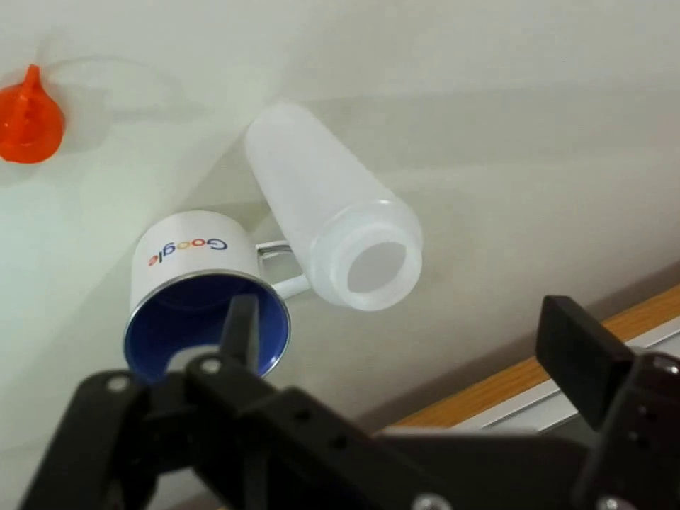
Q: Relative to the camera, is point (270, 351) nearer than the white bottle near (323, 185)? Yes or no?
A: No
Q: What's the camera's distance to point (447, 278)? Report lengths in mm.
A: About 451 mm
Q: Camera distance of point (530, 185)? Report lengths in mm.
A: About 425 mm
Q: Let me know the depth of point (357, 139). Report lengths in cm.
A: About 35.2 cm
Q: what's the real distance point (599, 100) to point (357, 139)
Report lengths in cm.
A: About 19.1 cm
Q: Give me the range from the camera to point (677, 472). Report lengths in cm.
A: About 8.3 cm
